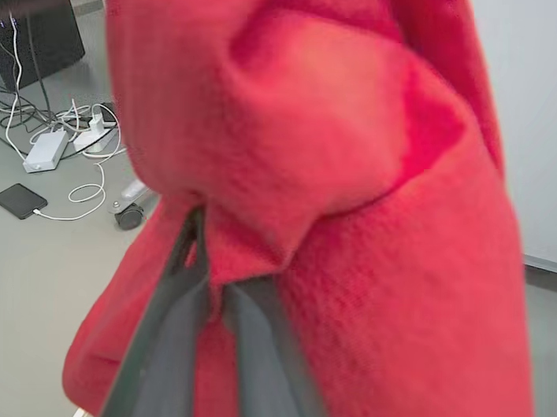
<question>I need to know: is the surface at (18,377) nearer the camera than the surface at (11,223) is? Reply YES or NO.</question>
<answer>YES.</answer>
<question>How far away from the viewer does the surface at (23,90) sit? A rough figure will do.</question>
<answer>63 inches.</answer>
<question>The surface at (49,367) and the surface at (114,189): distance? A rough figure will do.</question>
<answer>20 inches.</answer>
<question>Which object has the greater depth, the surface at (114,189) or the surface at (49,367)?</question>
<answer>The surface at (114,189).</answer>
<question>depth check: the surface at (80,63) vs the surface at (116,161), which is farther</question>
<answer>The surface at (80,63).</answer>
